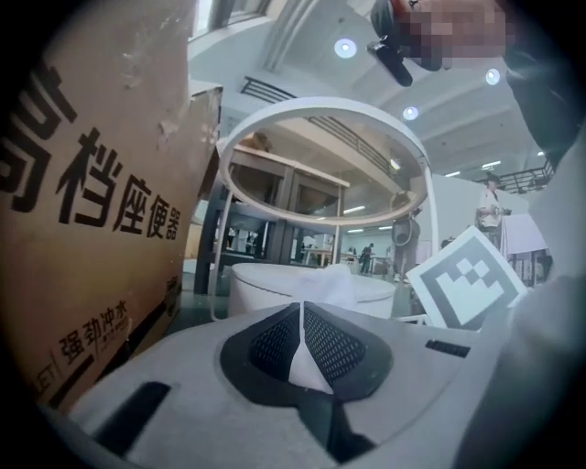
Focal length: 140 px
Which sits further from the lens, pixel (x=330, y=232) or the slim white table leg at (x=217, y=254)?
pixel (x=330, y=232)
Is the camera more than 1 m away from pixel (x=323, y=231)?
no
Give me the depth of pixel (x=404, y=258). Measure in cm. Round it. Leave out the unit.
184
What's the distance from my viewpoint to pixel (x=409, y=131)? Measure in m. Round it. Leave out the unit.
0.14
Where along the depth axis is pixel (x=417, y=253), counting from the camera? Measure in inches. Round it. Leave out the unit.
69
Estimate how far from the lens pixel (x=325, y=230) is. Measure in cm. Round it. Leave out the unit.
82
